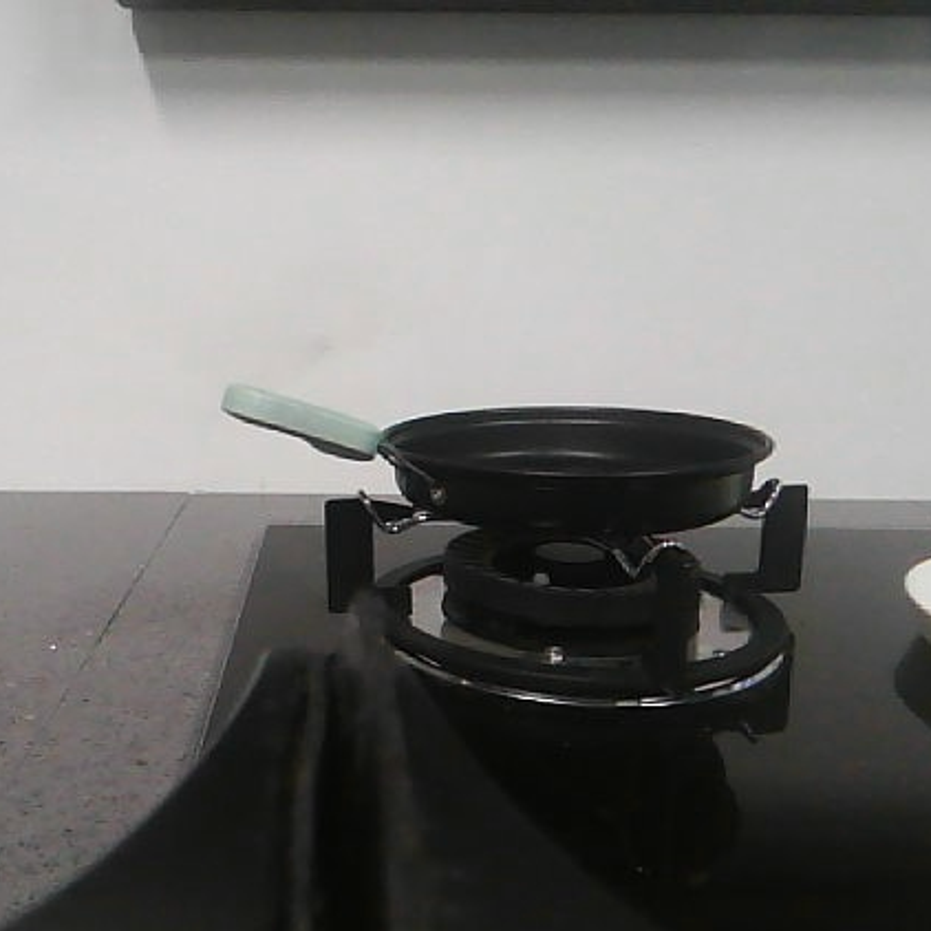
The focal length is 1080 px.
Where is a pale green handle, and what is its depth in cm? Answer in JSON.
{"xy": [349, 440], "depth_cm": 40.7}
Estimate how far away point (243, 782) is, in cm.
8.6
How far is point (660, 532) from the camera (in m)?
0.403
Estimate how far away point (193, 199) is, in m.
0.712
